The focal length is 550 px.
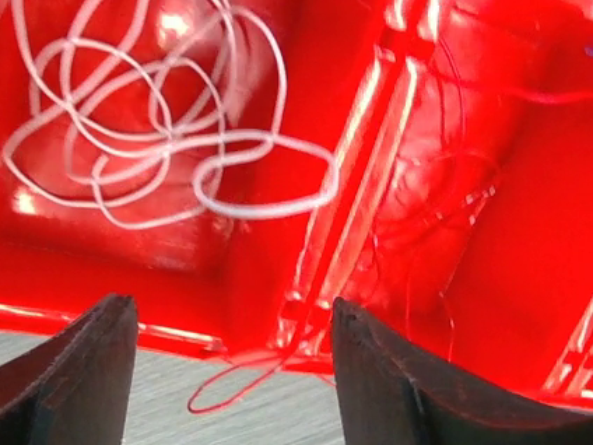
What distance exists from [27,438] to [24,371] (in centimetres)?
2.2

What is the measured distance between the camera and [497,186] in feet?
0.914

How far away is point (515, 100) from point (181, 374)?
209mm

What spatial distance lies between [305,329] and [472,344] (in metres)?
0.117

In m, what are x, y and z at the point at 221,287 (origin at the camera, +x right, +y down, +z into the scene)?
(-0.034, 0.030, 0.249)

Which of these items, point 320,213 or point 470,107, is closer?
point 320,213

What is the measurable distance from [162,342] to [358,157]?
0.110 metres

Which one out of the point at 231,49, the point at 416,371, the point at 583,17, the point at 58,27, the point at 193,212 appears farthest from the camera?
the point at 193,212

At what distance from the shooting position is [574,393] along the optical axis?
0.235 metres

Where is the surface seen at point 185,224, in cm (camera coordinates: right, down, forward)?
(-5.0, 0.1, 24.4)

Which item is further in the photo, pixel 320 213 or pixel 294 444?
pixel 294 444

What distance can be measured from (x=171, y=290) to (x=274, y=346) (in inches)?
2.67

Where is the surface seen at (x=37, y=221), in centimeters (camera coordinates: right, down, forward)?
(-11.1, 0.0, 22.5)

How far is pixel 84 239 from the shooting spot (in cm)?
23.3

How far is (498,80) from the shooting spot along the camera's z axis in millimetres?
258

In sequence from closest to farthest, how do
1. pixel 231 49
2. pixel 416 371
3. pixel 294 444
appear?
1. pixel 416 371
2. pixel 231 49
3. pixel 294 444

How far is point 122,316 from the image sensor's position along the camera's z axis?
126mm

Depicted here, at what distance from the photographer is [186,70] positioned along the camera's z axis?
22.0 centimetres

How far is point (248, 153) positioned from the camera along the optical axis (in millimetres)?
231

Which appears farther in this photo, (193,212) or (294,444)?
(294,444)

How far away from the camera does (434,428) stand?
2.90 inches

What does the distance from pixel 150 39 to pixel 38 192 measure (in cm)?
7.8

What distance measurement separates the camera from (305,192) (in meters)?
0.181
